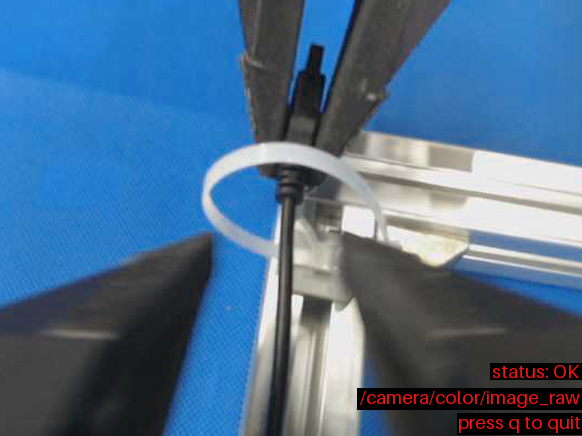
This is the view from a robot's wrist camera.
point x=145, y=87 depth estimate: 255 mm
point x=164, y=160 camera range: 241 mm
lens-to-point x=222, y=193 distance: 237 mm
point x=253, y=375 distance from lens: 187 mm
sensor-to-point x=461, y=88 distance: 266 mm
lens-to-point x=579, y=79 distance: 273 mm
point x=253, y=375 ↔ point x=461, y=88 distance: 141 mm
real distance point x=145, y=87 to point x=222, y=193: 51 mm
